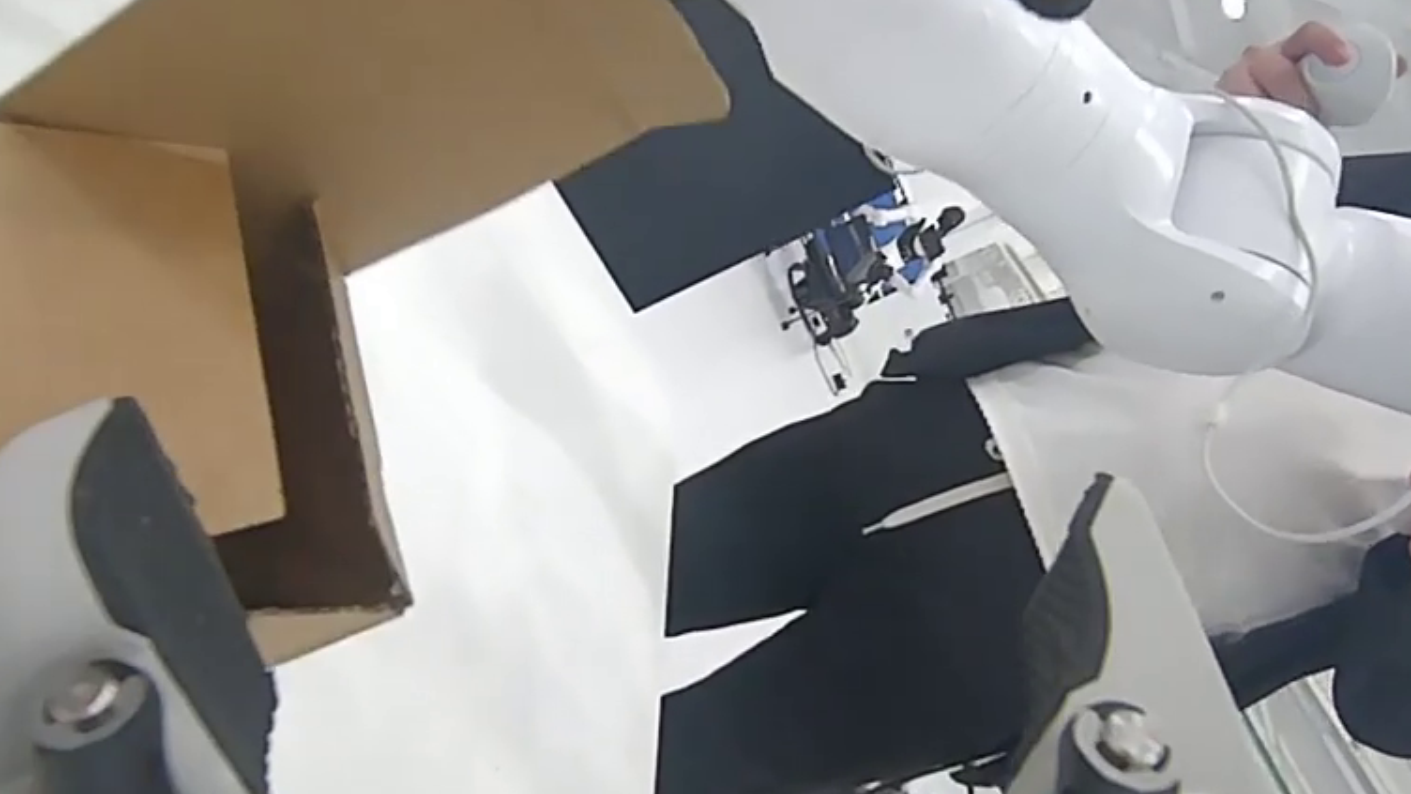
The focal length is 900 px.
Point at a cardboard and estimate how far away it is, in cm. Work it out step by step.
Location: (430, 30)
Endpoints: (4, 100), (393, 610)
Span in the image = sqrt((393 - 4)^2 + (610 - 100)^2) = 641 px
Actual span ≈ 10.4 cm
Depth = focal length * actual span / span in the image = 900 * 10.4 / 641 = 14.6 cm
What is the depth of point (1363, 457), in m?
0.63
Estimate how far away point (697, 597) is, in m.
0.95
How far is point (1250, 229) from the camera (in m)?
0.42
